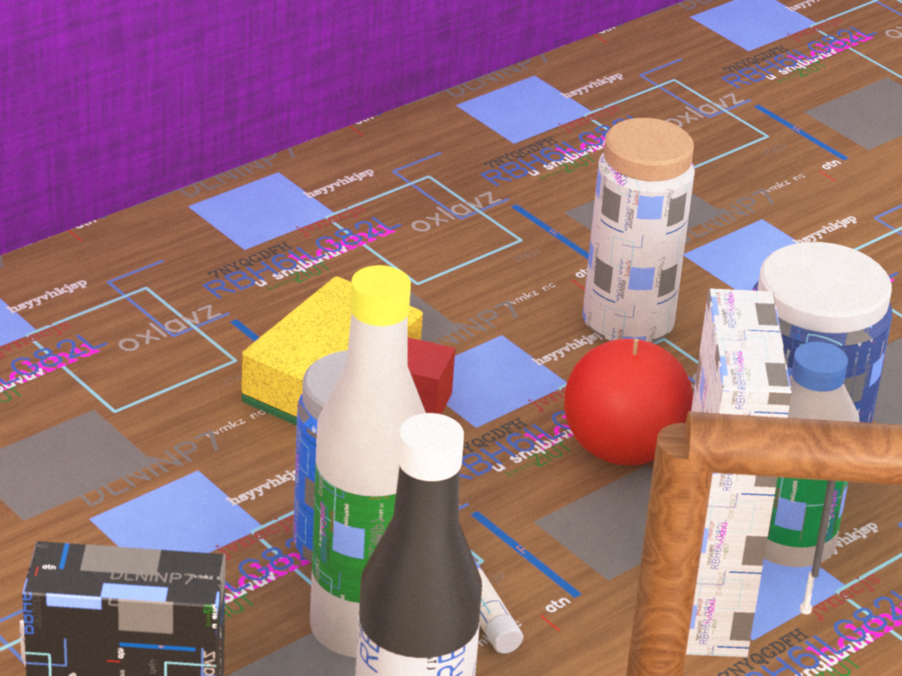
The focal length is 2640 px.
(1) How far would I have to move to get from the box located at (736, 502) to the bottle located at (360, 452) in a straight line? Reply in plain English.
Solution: Approximately 0.7 ft.
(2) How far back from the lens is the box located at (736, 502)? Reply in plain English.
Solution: 4.6 ft or so.
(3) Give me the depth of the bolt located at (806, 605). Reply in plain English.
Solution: Estimated at 4.2 ft.
